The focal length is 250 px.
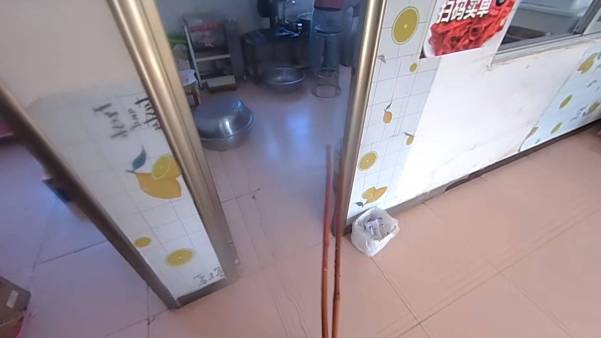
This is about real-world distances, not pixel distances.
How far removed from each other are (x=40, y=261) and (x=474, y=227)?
2.752 meters

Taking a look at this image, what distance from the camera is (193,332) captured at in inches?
49.50

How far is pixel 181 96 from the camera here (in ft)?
2.375

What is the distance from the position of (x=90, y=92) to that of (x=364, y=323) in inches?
54.94

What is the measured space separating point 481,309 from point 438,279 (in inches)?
10.81

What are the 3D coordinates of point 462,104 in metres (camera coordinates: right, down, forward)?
(0.828, -0.329, 1.299)

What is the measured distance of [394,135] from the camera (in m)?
1.198

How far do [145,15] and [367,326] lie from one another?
4.782 feet

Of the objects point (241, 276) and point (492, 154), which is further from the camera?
point (492, 154)

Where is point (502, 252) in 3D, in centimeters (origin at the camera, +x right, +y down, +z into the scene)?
(126.7, 52.7, 159.5)

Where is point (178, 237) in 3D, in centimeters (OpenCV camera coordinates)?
(-48.4, 27.0, 100.6)

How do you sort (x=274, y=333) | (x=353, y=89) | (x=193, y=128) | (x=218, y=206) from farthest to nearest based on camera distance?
(x=274, y=333) → (x=218, y=206) → (x=353, y=89) → (x=193, y=128)

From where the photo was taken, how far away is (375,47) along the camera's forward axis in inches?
33.00

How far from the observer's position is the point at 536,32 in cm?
155.1

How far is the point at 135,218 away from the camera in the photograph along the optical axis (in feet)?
2.843

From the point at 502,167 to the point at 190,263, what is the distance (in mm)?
2384

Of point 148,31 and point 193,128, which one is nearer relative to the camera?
point 148,31

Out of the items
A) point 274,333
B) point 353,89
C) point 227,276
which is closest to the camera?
point 353,89

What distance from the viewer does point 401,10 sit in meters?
0.801

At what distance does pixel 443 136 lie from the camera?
4.665 ft

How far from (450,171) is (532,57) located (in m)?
0.744

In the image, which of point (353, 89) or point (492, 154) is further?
point (492, 154)

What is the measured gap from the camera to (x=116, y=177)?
2.496 feet
